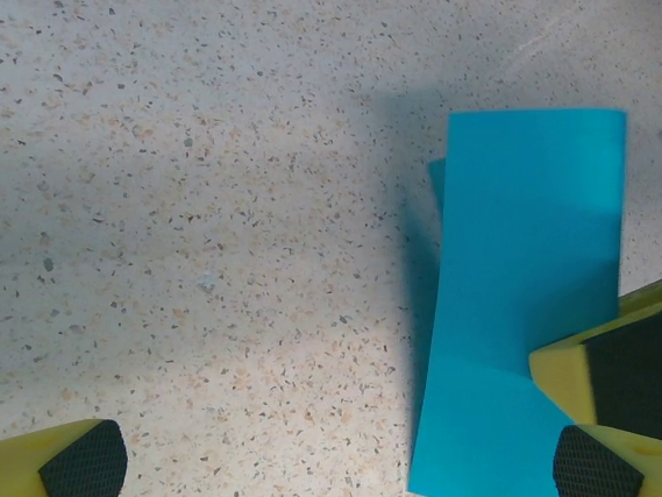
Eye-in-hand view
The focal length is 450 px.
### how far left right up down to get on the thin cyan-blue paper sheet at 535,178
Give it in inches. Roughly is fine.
3 inches right and 1 inch up, roughly.

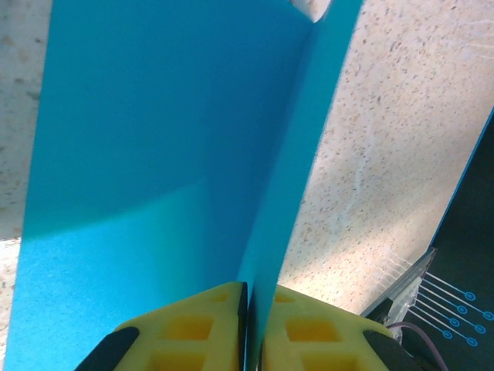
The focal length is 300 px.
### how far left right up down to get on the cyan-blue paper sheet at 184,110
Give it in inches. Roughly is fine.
1 inch left and 2 inches up, roughly.

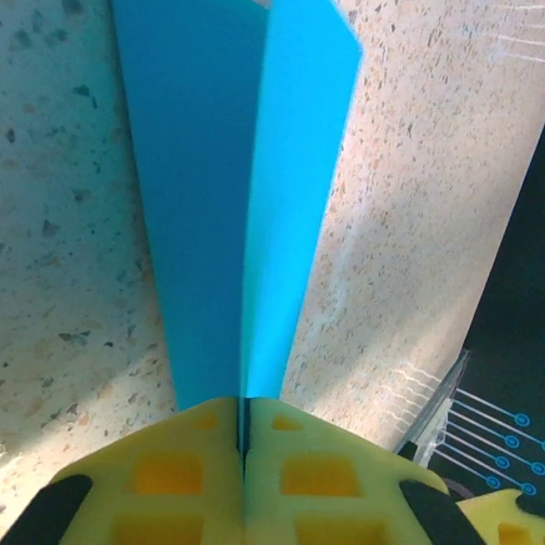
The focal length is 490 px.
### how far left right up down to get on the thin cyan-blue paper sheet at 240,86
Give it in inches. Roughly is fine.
0 inches left and 2 inches up, roughly.

